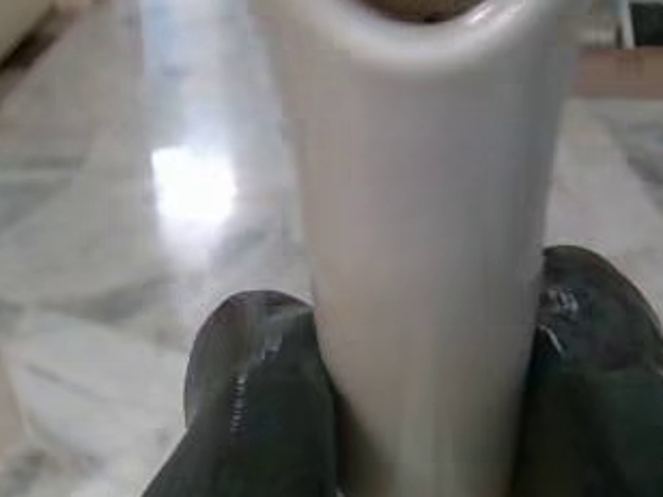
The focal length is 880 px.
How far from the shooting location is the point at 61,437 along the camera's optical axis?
3.448 ft

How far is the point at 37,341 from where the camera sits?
3.945ft

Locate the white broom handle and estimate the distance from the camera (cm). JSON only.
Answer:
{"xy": [416, 267], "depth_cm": 6.9}

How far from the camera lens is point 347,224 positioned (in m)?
0.070

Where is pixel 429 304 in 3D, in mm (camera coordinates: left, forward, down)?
(-8, 71, 5)

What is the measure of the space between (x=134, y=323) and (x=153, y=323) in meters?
0.027

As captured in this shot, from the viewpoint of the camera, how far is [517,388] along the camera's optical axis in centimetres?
8.3

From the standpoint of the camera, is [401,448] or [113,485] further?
[113,485]

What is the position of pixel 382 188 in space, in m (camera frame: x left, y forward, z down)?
(-0.004, 0.066, -0.004)

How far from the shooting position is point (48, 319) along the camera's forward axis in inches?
48.87

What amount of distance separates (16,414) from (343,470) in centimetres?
109.2

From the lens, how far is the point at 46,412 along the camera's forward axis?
1.090m

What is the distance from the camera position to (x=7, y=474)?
101.0 cm

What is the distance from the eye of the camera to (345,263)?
72mm
